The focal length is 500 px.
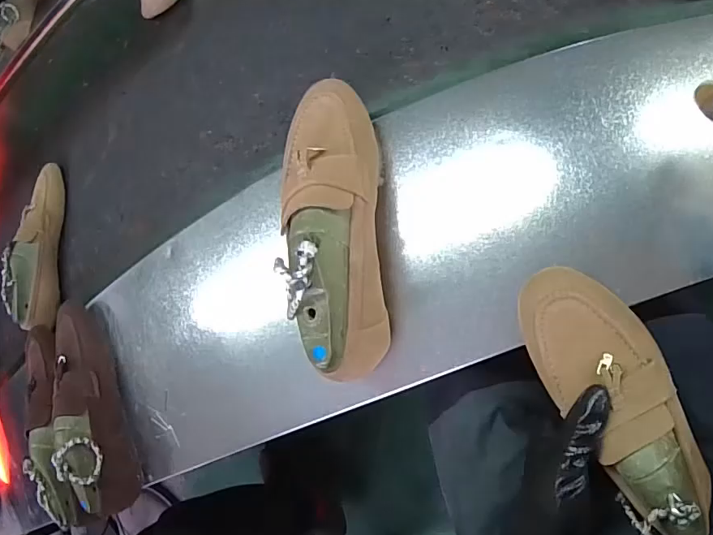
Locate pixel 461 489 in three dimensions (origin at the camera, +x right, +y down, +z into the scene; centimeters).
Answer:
(8.6, 19.6, 40.6)

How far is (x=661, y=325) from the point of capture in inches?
13.92

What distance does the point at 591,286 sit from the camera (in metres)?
0.321

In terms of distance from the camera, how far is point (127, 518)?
135.9 cm

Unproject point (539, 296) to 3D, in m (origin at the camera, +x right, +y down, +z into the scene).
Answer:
(0.126, 0.019, 0.328)

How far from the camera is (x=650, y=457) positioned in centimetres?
26.8

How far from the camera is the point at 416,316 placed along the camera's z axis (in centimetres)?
39.4

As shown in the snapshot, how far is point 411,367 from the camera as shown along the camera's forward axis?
15.54 inches

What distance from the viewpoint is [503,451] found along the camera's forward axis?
1.272 ft

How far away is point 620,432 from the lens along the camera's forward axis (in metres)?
0.282

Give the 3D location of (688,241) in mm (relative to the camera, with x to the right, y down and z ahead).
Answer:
(244, -28, 315)

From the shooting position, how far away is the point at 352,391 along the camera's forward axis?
416mm
